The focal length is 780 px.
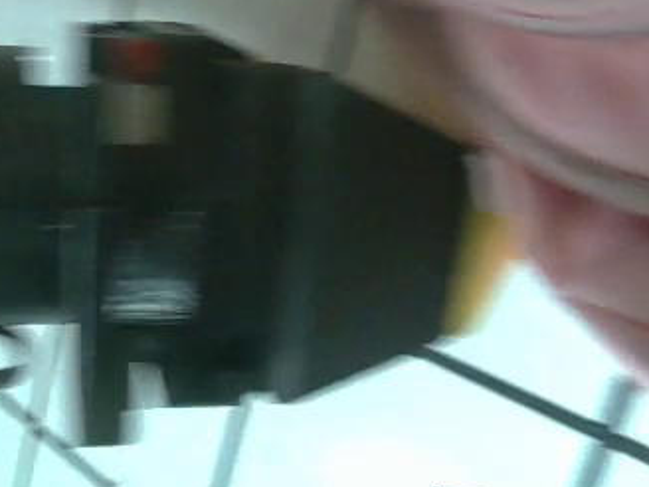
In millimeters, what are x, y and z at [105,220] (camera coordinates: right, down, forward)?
(-34, -4, 117)

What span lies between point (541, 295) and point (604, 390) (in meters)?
0.03

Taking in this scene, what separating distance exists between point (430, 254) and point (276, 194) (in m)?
0.03

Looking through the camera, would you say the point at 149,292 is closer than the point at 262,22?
Yes

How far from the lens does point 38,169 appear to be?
127 mm

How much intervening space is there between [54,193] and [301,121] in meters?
0.04

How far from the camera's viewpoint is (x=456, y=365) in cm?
20.6

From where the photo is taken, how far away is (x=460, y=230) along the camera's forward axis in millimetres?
146

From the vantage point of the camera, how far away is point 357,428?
0.731ft

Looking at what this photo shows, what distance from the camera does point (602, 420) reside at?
0.19 metres

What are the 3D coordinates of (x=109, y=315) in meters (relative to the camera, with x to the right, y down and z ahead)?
(-0.033, 0.011, 0.118)

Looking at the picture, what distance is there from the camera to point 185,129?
12.4 cm

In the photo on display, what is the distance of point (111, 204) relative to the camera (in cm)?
11.8

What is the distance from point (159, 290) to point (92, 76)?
3.6 cm

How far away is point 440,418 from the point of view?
0.21 m

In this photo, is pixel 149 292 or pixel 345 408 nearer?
pixel 149 292

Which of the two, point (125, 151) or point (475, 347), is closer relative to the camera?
point (125, 151)

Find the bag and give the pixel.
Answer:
(644,6)
